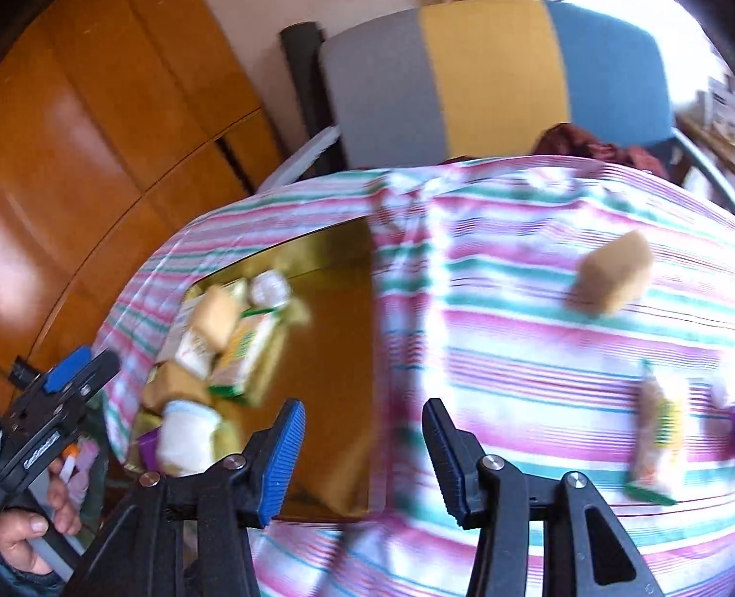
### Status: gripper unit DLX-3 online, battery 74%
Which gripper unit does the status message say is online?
DLX-3

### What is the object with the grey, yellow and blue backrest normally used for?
It is normally used for sitting on.

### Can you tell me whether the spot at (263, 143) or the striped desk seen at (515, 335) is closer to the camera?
The striped desk seen at (515, 335)

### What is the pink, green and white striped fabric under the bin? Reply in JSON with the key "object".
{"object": "tablecloth"}

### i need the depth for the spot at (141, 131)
70.4 centimeters

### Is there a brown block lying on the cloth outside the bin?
Yes, there is.

